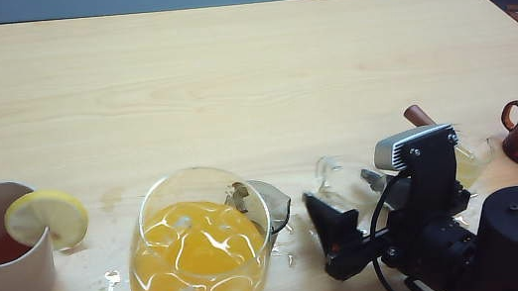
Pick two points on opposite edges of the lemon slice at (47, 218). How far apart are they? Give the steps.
Physical span ≈ 5.7 cm
Opposite edges: (6, 212), (87, 225)
Span in the image = √((87 − 6)² + (225 − 212)²) = 82 px
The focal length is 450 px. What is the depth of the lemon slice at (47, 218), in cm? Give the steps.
Distance from the camera = focal length × physical span ÷ span in the image = 450 × 5.7 ÷ 82 = 31.3 cm
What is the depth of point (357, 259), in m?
0.38
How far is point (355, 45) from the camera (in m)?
0.69
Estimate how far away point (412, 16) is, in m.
0.76
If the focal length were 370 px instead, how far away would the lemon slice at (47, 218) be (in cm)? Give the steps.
Distance from the camera = focal length × physical span ÷ span in the image = 370 × 5.7 ÷ 82 = 25.7 cm
